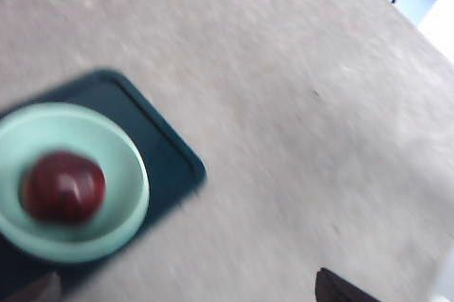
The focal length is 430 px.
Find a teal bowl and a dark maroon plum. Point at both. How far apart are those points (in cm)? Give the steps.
Teal bowl: at (35, 130), depth ≈ 34.2 cm
Dark maroon plum: at (64, 184), depth ≈ 32.0 cm
Difference in the image plane ≈ 5.3 cm
Depth difference = 34.2 - 32.0 = 2.2 cm
Straight-line distance = √(difference in the image plane² + depth difference²) = √(5.3² + 2.2²) = 5.7 cm
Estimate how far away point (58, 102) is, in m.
0.415
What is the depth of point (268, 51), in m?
0.587
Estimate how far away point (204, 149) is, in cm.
46.0
